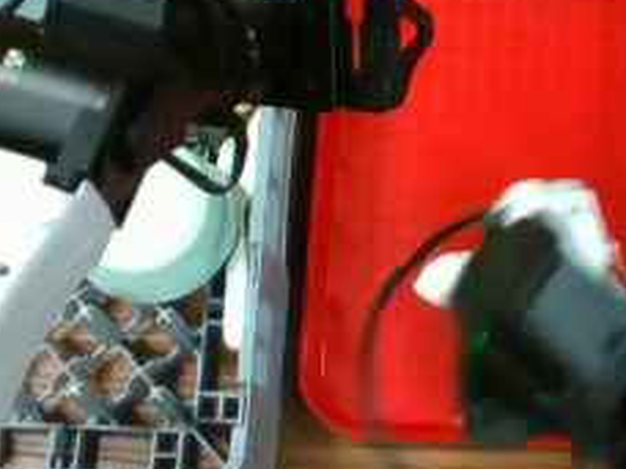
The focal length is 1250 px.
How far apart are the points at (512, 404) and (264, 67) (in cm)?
20.7
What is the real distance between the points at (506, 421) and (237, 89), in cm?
21.4
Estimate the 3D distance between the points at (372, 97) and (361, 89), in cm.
0.7
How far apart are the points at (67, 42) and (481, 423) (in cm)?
28.3
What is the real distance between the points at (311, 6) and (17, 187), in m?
0.204
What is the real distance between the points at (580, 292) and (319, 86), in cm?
18.2
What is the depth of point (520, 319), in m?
0.499
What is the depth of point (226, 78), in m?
0.575
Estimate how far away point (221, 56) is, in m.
0.567
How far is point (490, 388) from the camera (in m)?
0.634
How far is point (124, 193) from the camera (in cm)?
49.6
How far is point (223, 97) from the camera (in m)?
0.584
